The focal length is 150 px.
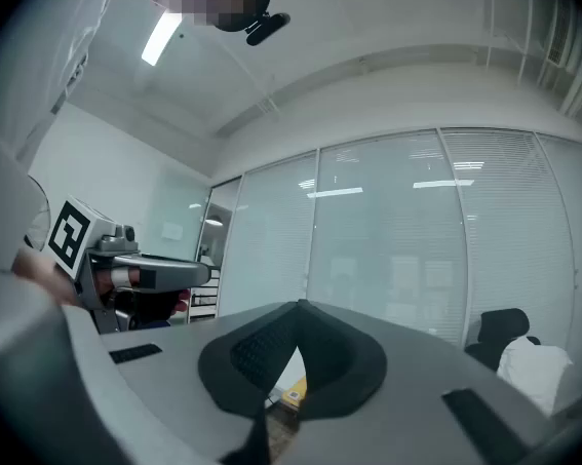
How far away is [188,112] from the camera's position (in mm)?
1953

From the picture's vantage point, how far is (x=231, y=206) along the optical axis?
6.399 ft

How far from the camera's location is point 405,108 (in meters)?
0.911

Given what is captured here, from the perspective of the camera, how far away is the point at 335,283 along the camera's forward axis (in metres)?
0.994

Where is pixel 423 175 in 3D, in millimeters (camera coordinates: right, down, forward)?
(893, -379, 803)

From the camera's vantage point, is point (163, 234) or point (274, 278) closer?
point (274, 278)

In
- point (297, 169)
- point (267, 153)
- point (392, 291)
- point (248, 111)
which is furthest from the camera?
point (248, 111)

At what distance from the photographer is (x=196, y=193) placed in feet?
7.083

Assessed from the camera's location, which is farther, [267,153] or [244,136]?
[244,136]

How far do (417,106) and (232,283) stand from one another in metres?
2.422

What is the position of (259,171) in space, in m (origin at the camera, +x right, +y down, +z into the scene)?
(-0.377, -0.705, 1.719)

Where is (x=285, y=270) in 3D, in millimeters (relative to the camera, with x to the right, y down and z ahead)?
(-42, 303, 1222)

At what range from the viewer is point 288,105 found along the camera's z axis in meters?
1.769

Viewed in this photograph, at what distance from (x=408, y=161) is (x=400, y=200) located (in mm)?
319

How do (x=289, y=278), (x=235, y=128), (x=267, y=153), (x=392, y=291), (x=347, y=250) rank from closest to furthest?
(x=392, y=291)
(x=347, y=250)
(x=289, y=278)
(x=267, y=153)
(x=235, y=128)

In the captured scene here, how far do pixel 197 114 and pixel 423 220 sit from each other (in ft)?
10.939

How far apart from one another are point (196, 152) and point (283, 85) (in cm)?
170.8

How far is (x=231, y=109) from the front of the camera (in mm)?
1944

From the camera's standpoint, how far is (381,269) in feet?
2.812

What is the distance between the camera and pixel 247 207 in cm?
165.7

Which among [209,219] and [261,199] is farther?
[209,219]

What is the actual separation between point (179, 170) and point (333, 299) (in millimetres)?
2577

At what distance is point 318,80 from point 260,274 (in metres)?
2.364
